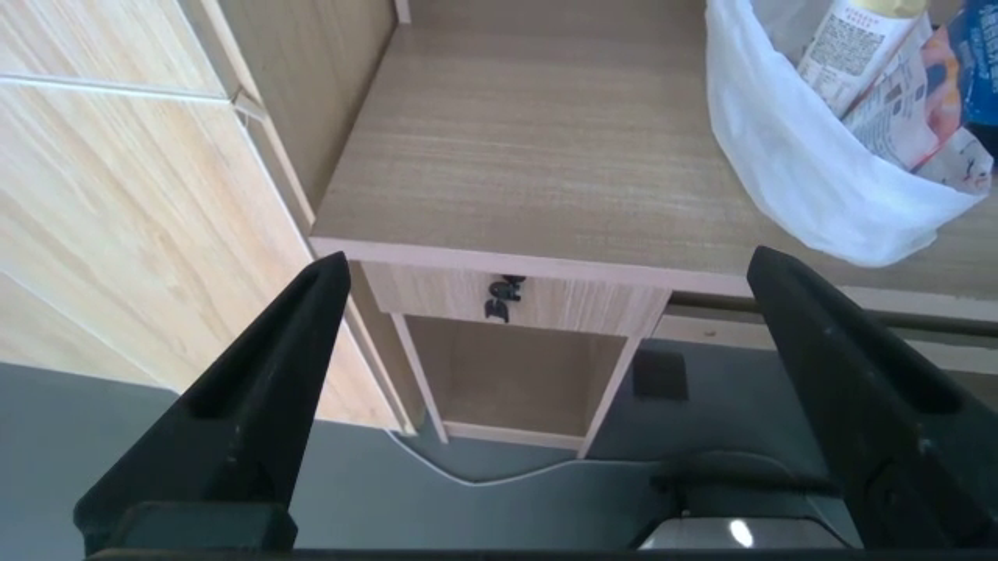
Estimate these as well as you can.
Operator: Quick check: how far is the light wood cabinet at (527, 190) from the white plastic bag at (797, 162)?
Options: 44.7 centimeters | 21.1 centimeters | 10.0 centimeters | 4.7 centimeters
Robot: 21.1 centimeters
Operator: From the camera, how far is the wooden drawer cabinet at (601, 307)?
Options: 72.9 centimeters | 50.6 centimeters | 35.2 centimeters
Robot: 50.6 centimeters
